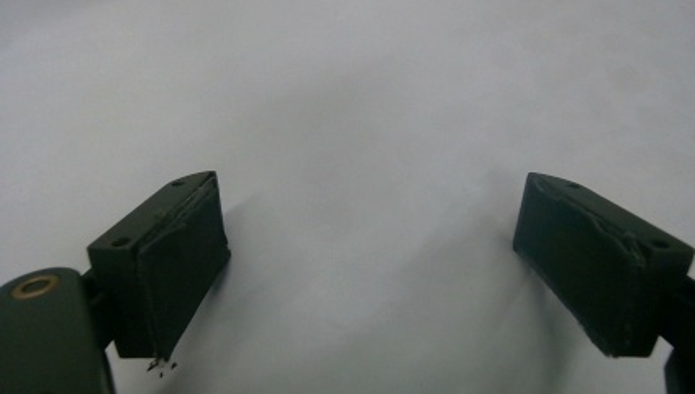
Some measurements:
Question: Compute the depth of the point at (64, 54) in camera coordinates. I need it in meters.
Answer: 0.129

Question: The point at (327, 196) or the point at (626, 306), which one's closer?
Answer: point at (626, 306)

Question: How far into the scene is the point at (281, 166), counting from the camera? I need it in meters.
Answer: 0.112

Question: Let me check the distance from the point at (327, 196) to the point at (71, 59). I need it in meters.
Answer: 0.108

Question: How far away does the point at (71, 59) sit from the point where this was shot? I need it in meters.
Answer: 0.128

